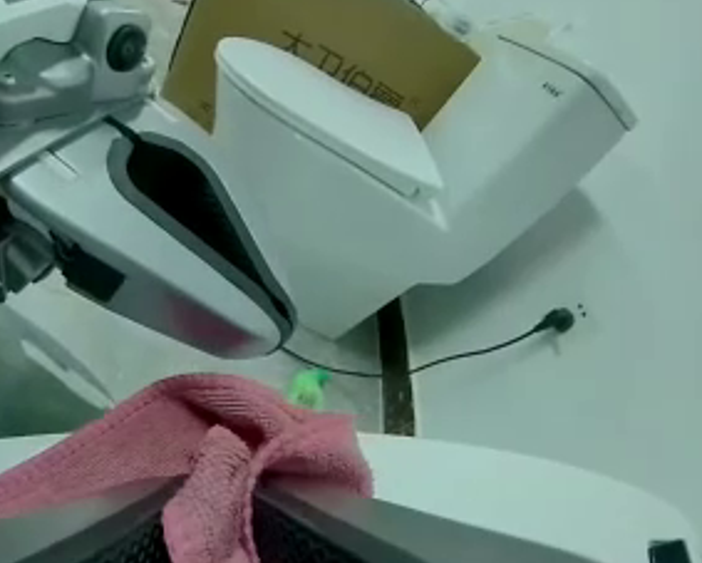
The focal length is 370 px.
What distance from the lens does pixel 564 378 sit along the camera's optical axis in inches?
23.11

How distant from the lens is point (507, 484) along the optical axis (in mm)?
183

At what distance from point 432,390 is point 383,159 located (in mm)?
477

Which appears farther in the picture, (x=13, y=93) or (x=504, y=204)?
(x=504, y=204)

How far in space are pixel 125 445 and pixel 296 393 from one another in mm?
630

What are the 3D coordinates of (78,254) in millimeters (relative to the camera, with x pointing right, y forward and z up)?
(-77, 87, 8)

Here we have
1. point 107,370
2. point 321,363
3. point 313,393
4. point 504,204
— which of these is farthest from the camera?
point 321,363

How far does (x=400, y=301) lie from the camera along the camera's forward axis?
40.69 inches

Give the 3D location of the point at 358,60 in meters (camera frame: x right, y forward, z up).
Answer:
(0.044, 0.857, 0.531)

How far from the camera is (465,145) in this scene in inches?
27.55

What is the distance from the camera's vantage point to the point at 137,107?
0.397 ft

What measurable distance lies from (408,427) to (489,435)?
0.202 m

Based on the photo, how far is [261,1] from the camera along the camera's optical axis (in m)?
0.737

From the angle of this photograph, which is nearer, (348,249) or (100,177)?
(100,177)

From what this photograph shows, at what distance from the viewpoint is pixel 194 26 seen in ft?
2.450

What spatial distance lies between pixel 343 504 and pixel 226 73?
1.950 feet

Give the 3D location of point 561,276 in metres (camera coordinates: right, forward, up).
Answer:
(0.377, 0.674, 0.009)

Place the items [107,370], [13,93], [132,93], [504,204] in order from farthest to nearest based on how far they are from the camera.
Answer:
[504,204], [107,370], [132,93], [13,93]

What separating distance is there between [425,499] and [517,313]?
0.633 metres

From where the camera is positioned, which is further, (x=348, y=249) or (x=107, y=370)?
(x=348, y=249)

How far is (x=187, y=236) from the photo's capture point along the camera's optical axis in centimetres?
11.1

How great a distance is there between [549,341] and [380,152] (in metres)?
0.415

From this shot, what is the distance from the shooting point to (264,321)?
0.121m
